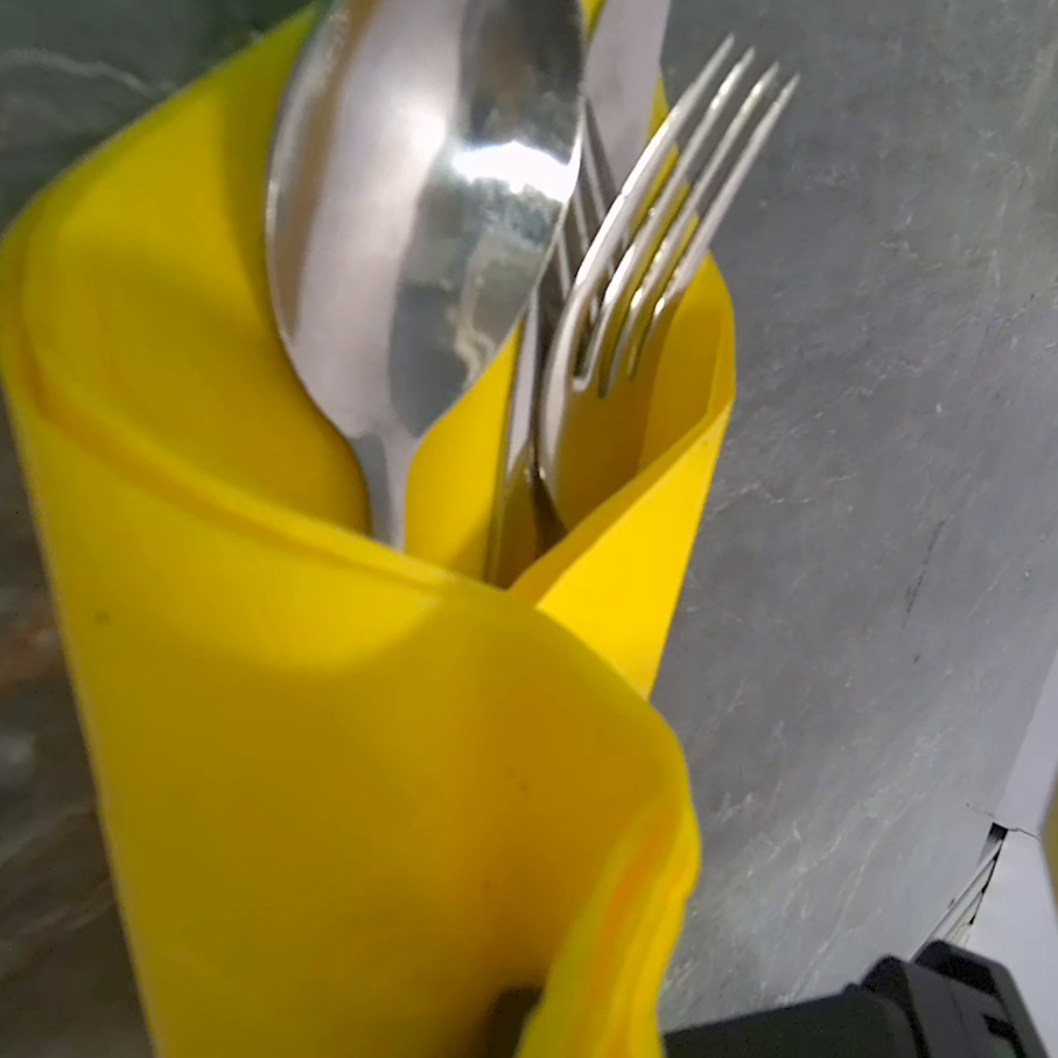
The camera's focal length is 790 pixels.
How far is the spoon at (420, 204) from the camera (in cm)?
8.1
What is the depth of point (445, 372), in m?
0.086
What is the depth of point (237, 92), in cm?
6.8
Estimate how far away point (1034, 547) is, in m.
0.374
